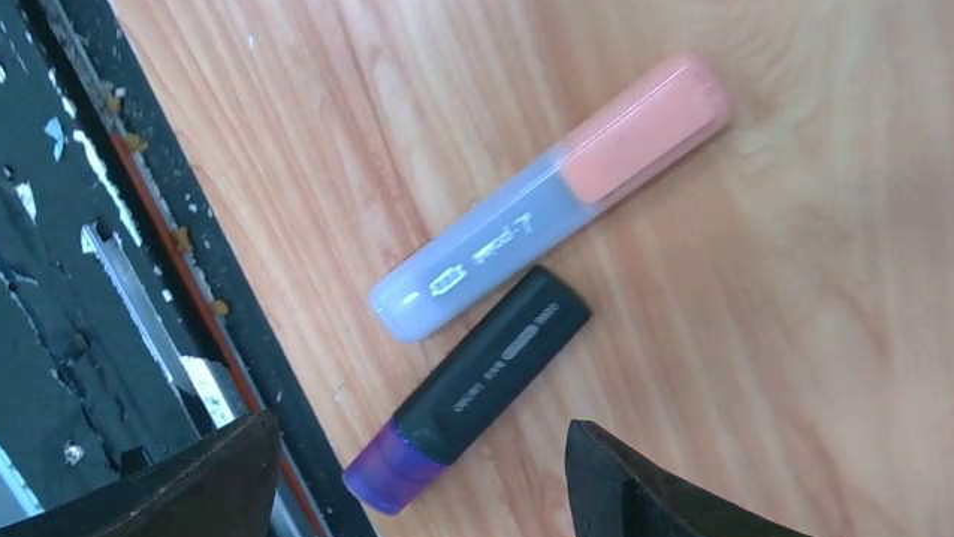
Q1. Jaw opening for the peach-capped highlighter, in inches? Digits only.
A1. 0.9

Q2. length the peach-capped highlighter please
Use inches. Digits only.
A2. 4.6

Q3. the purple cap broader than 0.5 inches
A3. Yes.

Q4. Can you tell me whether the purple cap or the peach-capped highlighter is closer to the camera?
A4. peach-capped highlighter

